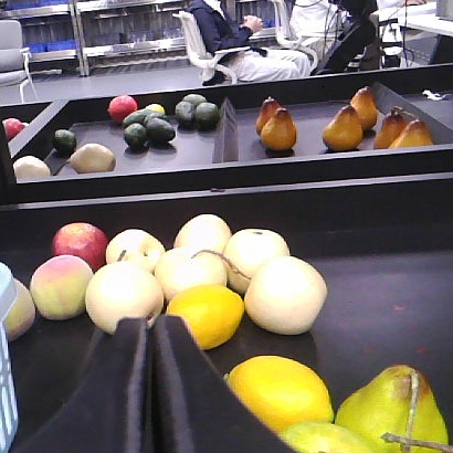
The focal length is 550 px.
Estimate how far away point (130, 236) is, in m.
0.68
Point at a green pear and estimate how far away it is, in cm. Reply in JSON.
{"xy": [396, 403], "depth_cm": 37.7}
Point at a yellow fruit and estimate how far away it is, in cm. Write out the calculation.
Location: (211, 309)
Edge pixels: (188, 288), (232, 334)
Apparent size = sqrt((232 - 188)^2 + (334 - 288)^2) = 64 px
Real size: about 6.5 cm
Distance = focal length * real size / apparent size = 550 * 6.5 / 64 = 55.9 cm
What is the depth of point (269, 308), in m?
0.55
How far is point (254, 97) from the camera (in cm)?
151.4
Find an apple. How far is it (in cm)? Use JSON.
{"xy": [81, 240], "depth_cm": 70.9}
